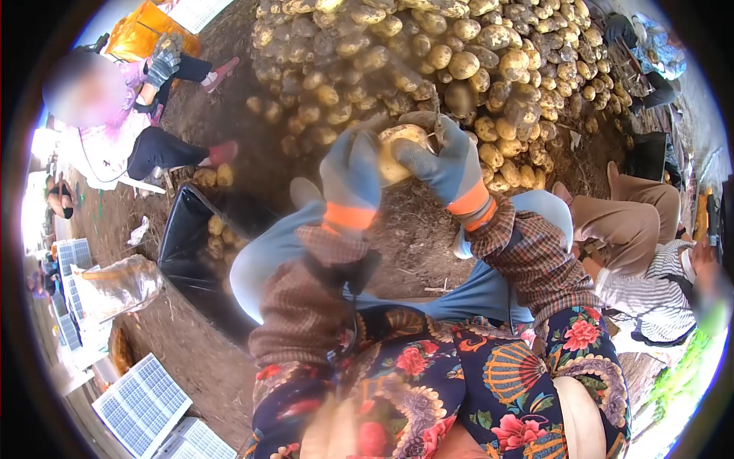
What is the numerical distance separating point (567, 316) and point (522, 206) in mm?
193

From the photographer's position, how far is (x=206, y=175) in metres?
0.73

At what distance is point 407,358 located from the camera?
9.65 inches

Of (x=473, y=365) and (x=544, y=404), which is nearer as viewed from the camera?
(x=544, y=404)

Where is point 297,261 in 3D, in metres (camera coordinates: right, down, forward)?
(-0.116, 0.037, 0.315)

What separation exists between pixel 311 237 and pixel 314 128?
0.60 meters

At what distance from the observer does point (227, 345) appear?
84.7 centimetres

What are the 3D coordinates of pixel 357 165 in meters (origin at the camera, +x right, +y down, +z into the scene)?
(-0.025, -0.076, 0.247)

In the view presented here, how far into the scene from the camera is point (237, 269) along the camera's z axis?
34.7 cm

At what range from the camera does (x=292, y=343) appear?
0.885 ft

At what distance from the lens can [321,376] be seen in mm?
252

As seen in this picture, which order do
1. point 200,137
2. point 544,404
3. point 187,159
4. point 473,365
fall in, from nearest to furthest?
point 544,404 → point 473,365 → point 187,159 → point 200,137

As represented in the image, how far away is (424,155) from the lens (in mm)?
234

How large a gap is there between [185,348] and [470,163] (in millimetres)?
1663

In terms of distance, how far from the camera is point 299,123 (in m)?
0.71

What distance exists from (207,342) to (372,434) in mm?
1203

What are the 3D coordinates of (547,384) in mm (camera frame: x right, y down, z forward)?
(164, 146, 151)

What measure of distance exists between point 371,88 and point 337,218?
1.903 ft

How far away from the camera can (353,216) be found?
0.27m

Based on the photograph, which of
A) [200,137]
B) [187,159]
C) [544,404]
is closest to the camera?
[544,404]

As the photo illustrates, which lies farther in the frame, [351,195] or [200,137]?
[200,137]

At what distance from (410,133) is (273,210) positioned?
2.175 feet

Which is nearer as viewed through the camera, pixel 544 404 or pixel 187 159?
pixel 544 404
